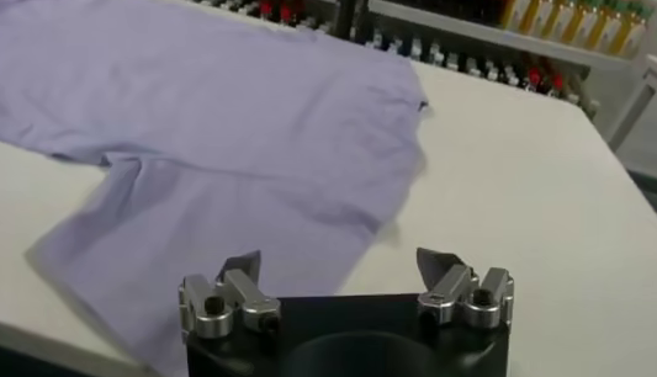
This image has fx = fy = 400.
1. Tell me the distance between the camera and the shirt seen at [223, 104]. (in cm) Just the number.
43.2
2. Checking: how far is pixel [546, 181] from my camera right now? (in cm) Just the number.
41.2
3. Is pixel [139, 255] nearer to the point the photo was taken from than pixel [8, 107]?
yes
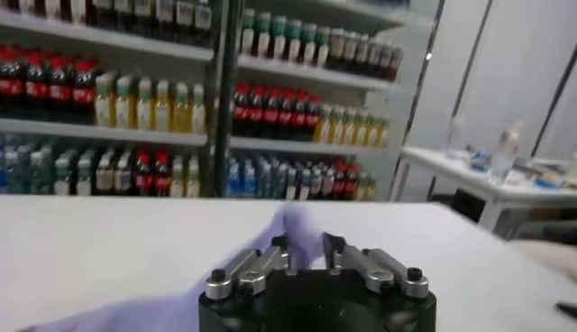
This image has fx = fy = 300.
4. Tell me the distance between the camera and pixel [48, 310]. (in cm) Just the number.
29.7
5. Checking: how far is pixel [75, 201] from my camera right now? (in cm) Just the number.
48.6
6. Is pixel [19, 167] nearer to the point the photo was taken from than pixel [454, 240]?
no
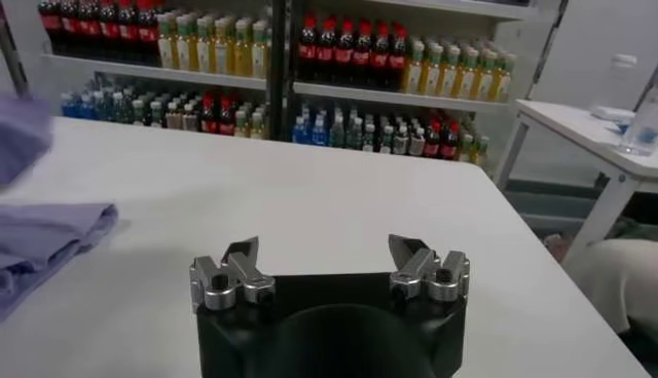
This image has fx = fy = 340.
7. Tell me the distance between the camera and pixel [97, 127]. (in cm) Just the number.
60.0
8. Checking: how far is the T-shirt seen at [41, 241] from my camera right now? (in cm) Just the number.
34.7
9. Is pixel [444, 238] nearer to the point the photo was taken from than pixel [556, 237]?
yes
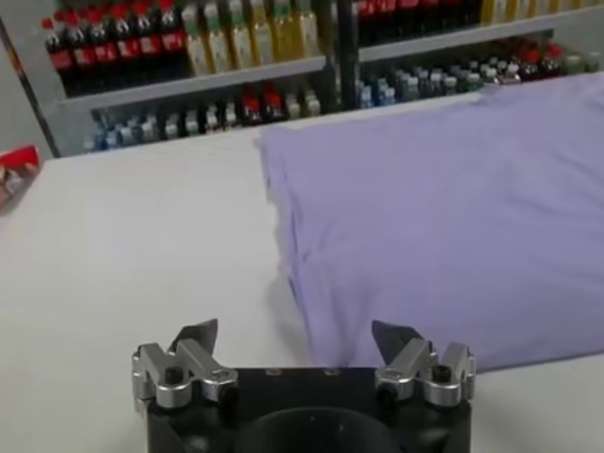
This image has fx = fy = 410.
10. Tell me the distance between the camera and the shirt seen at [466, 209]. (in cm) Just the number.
39.5
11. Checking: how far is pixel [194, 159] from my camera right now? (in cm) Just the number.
54.0
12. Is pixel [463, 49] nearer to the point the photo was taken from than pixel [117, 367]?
no
